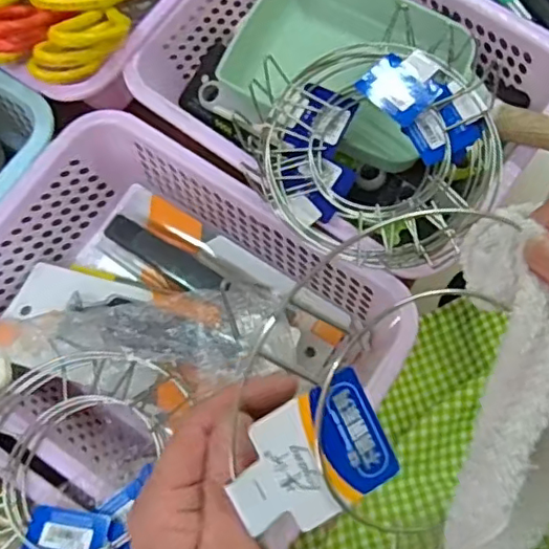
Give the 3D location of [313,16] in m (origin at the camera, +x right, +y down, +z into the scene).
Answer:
(0.038, -0.238, 0.571)

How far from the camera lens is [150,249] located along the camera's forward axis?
592 millimetres

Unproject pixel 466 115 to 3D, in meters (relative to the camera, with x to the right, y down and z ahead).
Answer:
(0.148, -0.122, 0.462)

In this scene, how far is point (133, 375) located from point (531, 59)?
1.390 ft

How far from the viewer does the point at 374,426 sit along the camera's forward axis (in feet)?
0.821

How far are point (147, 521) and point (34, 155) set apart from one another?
396 millimetres

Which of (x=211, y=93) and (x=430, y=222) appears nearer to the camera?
(x=430, y=222)

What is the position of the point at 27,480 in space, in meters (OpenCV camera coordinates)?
(-0.171, 0.145, 0.473)

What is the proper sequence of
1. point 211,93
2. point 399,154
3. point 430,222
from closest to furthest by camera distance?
point 430,222
point 399,154
point 211,93

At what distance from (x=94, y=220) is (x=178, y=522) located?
1.355 feet

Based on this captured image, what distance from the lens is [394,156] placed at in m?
0.522

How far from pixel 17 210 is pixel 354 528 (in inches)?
14.64

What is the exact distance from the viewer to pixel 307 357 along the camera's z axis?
54.2 cm

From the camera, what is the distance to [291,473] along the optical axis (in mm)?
243

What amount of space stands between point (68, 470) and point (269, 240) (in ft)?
0.750

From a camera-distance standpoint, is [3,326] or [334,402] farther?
[3,326]

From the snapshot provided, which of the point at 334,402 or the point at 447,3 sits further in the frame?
the point at 447,3

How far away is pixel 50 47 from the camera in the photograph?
1.730ft

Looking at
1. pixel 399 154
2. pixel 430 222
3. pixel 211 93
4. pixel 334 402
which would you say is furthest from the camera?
pixel 211 93

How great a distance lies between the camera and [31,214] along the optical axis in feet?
1.831

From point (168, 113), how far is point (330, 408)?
37.2cm

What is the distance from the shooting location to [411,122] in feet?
1.510

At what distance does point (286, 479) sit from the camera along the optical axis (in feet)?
0.797
